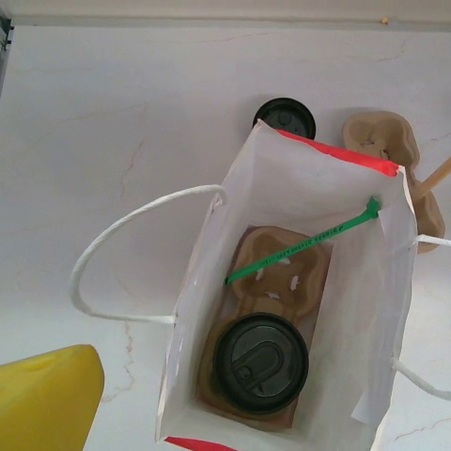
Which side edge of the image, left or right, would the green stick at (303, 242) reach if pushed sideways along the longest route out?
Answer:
left
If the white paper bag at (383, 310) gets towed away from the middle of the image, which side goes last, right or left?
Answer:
left
